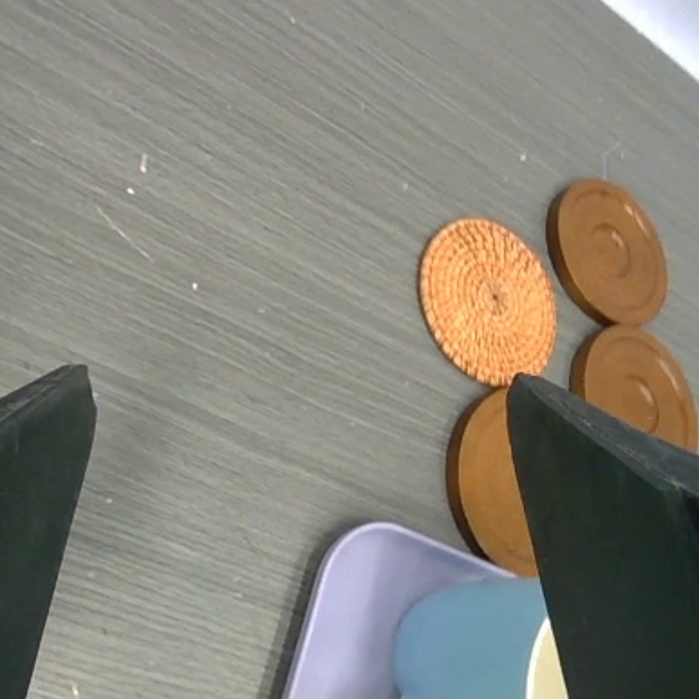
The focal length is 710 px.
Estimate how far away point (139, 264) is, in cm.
33.5
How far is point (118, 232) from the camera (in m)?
0.334
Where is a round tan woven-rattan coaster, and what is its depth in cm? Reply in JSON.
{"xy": [486, 291], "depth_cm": 42.8}
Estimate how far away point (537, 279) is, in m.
0.453
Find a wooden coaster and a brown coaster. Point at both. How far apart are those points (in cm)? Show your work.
Wooden coaster: at (627, 374), depth ≈ 46.2 cm
Brown coaster: at (607, 255), depth ≈ 49.1 cm
Offset across the image ≈ 8.0 cm
Depth offset = 49.1 - 46.2 = 2.9 cm
Total distance = √(offset across the image² + depth offset²) = √(8.0² + 2.9²) = 8.5 cm
